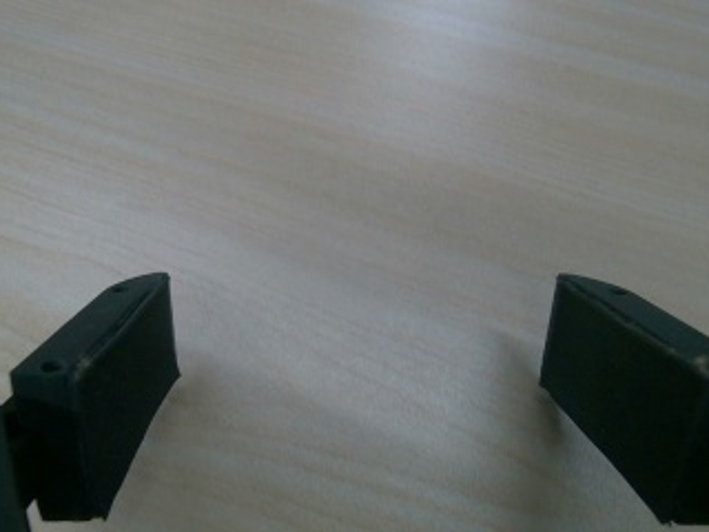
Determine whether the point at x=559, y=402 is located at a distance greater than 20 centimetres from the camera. no
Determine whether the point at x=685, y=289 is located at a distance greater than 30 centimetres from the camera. no
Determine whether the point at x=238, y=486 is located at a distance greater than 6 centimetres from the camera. yes
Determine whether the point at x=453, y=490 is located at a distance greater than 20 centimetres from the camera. no
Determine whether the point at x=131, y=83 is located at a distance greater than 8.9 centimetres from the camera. yes
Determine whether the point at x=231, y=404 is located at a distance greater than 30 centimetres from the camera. no
